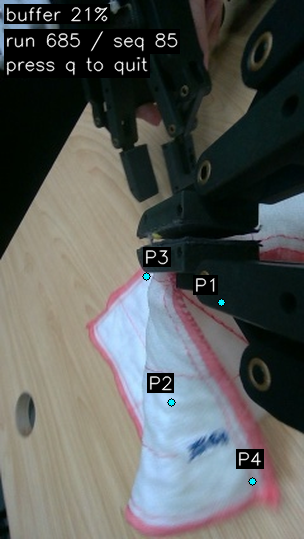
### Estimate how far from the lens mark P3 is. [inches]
9.6 inches

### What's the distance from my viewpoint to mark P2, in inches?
6.6 inches

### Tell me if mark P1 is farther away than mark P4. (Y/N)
N

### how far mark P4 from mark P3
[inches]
6.2 inches

